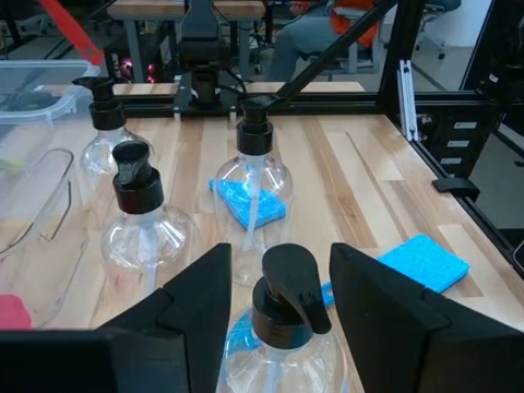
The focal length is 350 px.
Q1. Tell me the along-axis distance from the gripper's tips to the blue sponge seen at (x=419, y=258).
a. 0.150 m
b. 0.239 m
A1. b

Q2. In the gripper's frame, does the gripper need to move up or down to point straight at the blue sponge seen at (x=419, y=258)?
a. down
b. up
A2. a

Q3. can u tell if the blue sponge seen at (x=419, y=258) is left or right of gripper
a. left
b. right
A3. b

